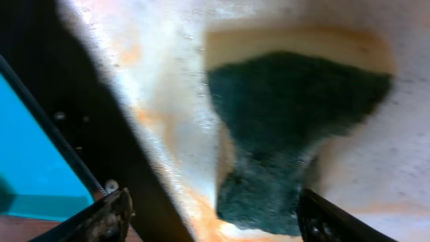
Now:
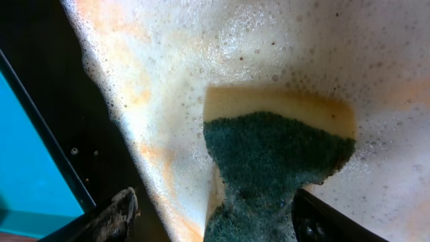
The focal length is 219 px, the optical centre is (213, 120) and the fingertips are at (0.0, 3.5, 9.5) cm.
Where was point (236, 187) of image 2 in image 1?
[247, 148]
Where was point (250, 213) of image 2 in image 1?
[265, 175]
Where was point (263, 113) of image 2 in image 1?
[277, 54]
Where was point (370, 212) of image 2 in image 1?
[399, 165]
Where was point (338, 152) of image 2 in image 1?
[375, 91]
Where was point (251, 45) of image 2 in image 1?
out of view
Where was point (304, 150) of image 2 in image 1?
[329, 95]
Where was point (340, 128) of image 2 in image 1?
[376, 63]
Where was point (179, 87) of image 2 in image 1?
[173, 37]
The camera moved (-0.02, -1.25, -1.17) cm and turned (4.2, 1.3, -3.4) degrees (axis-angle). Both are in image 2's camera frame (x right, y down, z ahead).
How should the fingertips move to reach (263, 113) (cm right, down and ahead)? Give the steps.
Same point in image 1: (277, 54)
Lens distortion: small
Without the rotation = (277, 54) rotated by (-4.2, -1.3, 3.4) degrees = (274, 75)
Shift in y = 75 − 113 = -38 px
Pixels from centre = 75 − 120 = -45 px
Depth = (focal length × move down − pixels from centre × move ahead) / shift = (219 × (-1.25) − (-45) × (-1.17)) / (-38) = (-273.75 − 52.65) / (-38) = -326.4 / (-38) = 8.6 cm
Right of the camera = (x − centre x) × depth / focal length = (263 − 213) × 8.6 / 219 = 2.0 cm
Down from the camera = (y − centre y) × depth / focal length = (113 − 120) × 8.6 / 219 = -0.3 cm
From the fingertips = (right, down, depth) − fingertips = (2.0, -0.3, 8.6) − (0.0, 3.5, 9.5) = (2.0, -3.8, -0.9) cm
Would closing now pinch that exact spot? no
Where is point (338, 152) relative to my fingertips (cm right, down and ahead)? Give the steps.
Same point in image 1: (375, 91)
Lens distortion: small
Without the rotation = (375, 91) rotated by (-4.2, -1.3, 3.4) degrees = (368, 117)
Shift in y = 117 − 152 = -35 px
Pixels from centre = 117 − 120 = -3 px
Depth = (focal length × move down − pixels from centre × move ahead) / shift = (219 × (-1.25) − (-3) × (-1.17)) / (-35) = (-273.75 − 3.51) / (-35) = -277.26 / (-35) = 7.9 cm
Right of the camera = (x − centre x) × depth / focal length = (338 − 213) × 7.9 / 219 = 4.5 cm
Down from the camera = (y − centre y) × depth / focal length = (152 − 120) × 7.9 / 219 = 1.2 cm
From the fingertips = (right, down, depth) − fingertips = (4.5, 1.2, 7.9) − (0.0, 3.5, 9.5) = (4.5, -2.3, -1.6) cm
Would closing now pinch that exact spot? no
